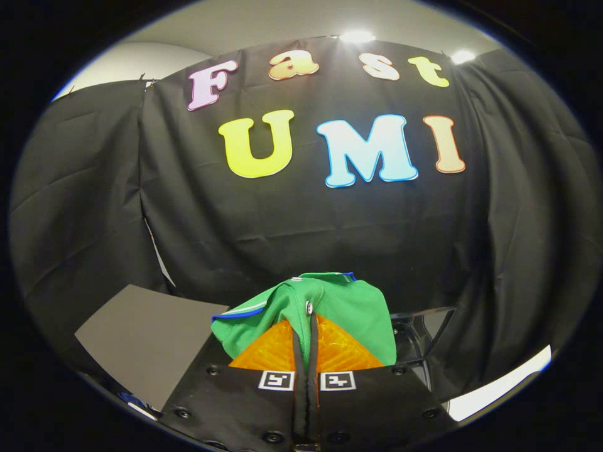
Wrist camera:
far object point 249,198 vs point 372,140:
Point 249,198.
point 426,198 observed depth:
71.9 centimeters.
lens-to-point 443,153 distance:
65.2 centimeters.
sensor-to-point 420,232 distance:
76.2 centimeters.
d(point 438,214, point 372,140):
44.7 centimeters.
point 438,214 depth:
73.5 centimeters.
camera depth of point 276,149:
77.3 centimeters.
